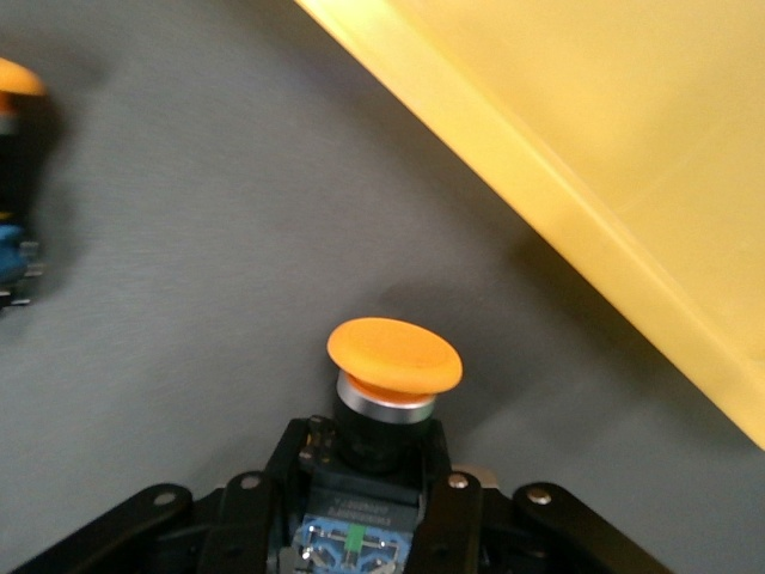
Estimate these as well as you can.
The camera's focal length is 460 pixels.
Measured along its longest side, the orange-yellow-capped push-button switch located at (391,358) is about 1.5 in.
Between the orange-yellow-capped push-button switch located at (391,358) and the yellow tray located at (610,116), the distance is 4.1 in.
